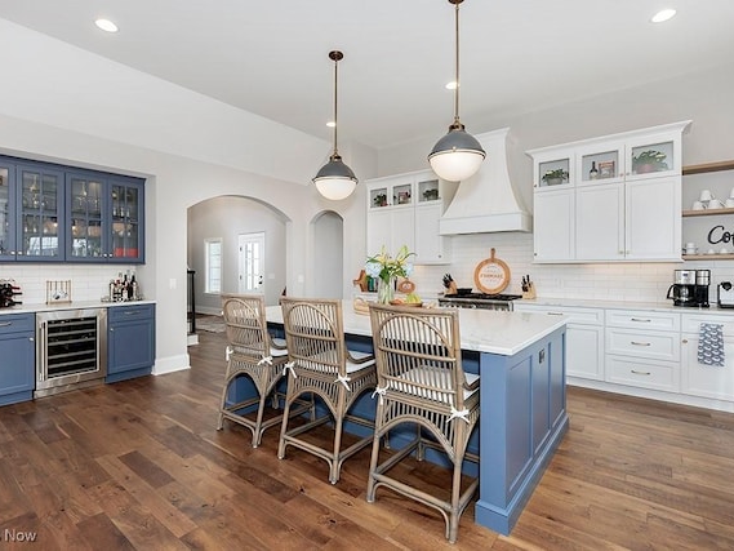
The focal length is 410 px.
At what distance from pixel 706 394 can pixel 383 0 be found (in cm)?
416

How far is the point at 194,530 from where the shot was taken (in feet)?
6.57

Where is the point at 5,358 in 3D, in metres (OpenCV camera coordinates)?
(-3.35, 0.77, 3.87)

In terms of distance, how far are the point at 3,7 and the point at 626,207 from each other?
5412 millimetres

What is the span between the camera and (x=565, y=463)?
2.59 metres

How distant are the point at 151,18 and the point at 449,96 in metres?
2.89

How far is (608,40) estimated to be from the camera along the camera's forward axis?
3349 millimetres

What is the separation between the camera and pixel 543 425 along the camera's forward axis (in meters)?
2.56

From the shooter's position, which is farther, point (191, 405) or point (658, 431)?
point (191, 405)

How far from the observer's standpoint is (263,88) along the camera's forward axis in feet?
14.2

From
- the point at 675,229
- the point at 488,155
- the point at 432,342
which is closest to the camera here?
the point at 432,342

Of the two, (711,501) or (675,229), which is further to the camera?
(675,229)

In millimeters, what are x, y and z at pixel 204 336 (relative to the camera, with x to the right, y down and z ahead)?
(-2907, 1087, 7377)

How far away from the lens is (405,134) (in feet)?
19.1

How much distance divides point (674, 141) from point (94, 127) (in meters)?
5.69

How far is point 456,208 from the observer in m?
5.04

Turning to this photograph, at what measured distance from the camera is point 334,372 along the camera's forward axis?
2540 mm

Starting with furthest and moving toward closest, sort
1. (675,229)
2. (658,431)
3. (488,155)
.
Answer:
(488,155), (675,229), (658,431)

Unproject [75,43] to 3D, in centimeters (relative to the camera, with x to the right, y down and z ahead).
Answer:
(-243, -194, 346)

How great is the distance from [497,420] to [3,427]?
12.6 ft

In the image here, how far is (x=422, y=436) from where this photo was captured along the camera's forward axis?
106 inches

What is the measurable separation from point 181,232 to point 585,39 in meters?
4.81

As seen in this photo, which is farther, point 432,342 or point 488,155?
point 488,155
